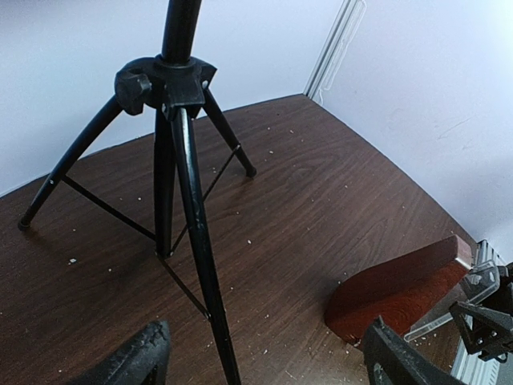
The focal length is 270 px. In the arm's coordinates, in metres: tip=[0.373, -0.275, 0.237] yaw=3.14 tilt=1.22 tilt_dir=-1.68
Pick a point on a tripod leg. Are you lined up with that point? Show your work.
Tripod leg: pixel (196, 241)
Where the gripper would land, going straight down: (210, 382)
Error right in the image ≈ -0.033 m
Error up in the image ≈ 0.070 m
Image right, in the arm's axes = (cos(yaw), sin(yaw)) = (cos(3.14), sin(3.14)) = (-1.000, 0.002)
Image up, in the arm's axes = (-sin(yaw), cos(yaw)) = (-0.002, -1.000)
Move = error right × image right + error up × image up = -0.033 × (-1.000, 0.002) + 0.070 × (-0.002, -1.000) = (0.033, -0.070) m
Target = tip + move = (0.373, -0.275) + (0.033, -0.070) = (0.406, -0.345) m
Distance to move = √(0.033² + (-0.070)²) = 0.077 m
Lined up (within 0.02 m)? 0.077 ≥ 0.02, so no
